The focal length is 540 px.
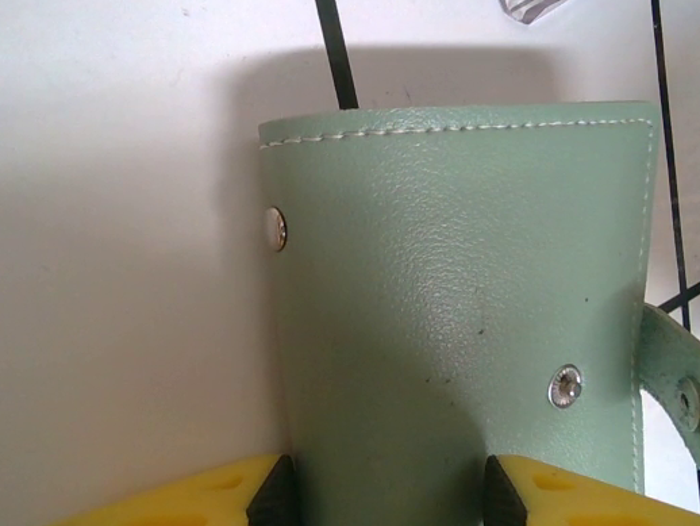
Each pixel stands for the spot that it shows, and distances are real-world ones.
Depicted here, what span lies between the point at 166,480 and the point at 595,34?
13.4 centimetres

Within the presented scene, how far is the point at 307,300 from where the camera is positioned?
80mm

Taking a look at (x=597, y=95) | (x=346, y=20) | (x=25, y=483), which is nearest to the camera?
(x=25, y=483)

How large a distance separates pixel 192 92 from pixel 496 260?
5.4 cm

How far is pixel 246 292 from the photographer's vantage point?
0.293ft

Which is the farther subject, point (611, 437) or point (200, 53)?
point (611, 437)

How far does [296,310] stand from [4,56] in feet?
0.167

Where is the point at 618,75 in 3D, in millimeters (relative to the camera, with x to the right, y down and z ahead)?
(68, -48, 133)

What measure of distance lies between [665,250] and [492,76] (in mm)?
79

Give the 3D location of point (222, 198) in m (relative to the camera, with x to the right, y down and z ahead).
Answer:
(-0.020, -0.010, 0.087)

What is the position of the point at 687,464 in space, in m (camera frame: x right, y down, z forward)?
(0.107, 0.064, 0.160)

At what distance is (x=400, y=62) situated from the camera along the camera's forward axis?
0.102 metres

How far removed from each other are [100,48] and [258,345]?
0.164 feet

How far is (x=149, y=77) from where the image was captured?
0.081 meters

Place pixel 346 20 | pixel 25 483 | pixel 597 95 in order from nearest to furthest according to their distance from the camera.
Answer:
pixel 25 483
pixel 346 20
pixel 597 95

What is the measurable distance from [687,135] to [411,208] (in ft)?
0.385

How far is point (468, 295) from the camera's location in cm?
8.5

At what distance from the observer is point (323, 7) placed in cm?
9.4

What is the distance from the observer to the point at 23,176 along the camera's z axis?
0.074m

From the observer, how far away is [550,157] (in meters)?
0.089

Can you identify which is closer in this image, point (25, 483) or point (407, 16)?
point (25, 483)

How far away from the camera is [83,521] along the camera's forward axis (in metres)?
0.069
